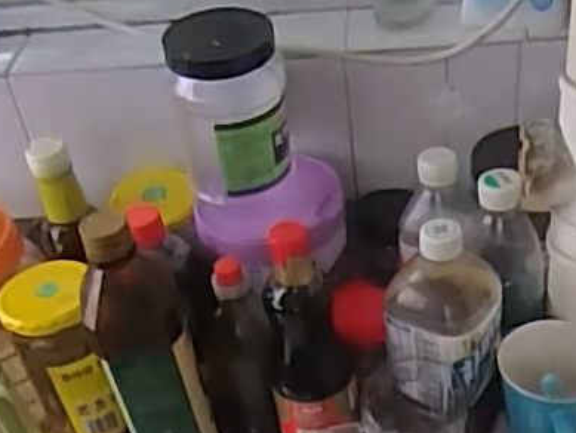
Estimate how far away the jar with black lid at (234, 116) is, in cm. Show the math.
Edges: (212, 9), (254, 193)
Real size ≈ 15.2 cm
Size in pixels = √((254 - 212)² + (193 - 9)²) = 189 px
Focal length ≈ 890 px
Distance = focal length × real size / size in pixels = 890 × 15.2 / 189 = 71.6 cm
